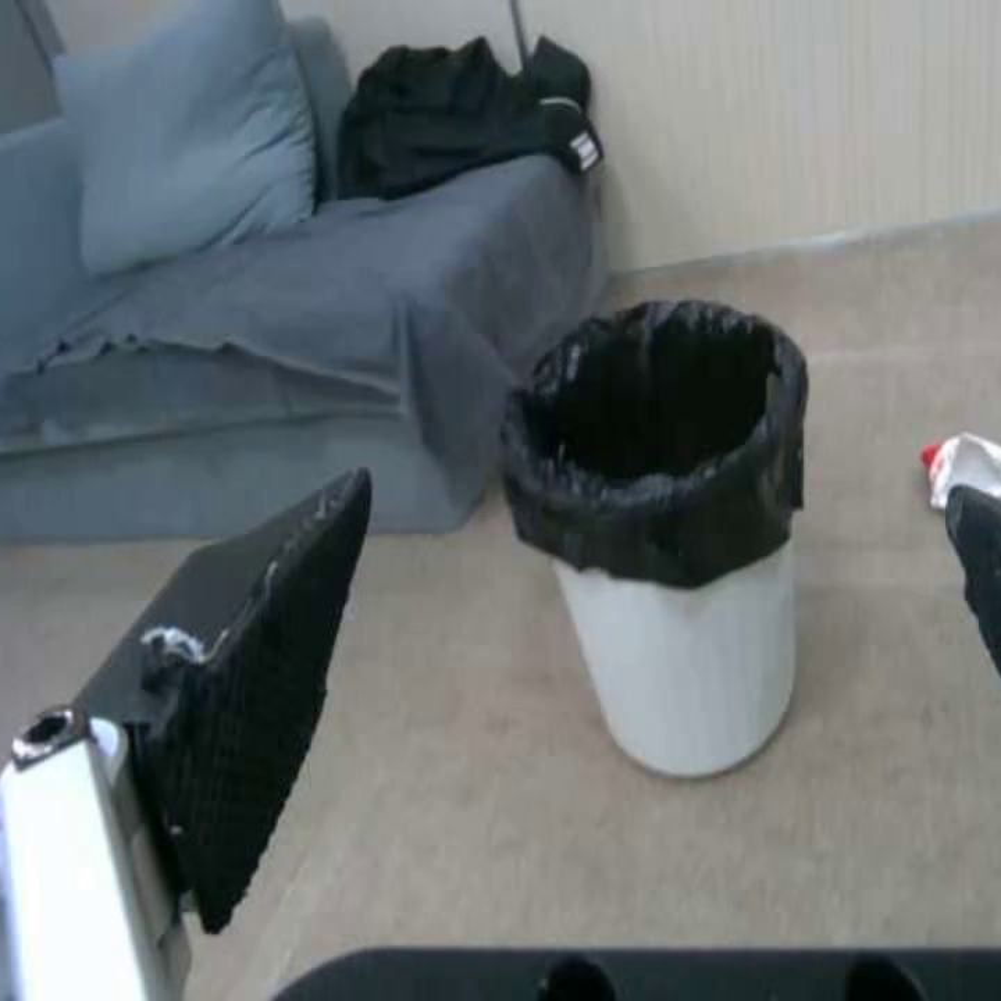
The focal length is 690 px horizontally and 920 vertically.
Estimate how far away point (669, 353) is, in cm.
66.7
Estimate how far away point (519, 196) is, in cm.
111.6
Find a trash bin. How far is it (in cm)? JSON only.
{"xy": [655, 426], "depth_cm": 69.5}
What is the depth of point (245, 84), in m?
1.341
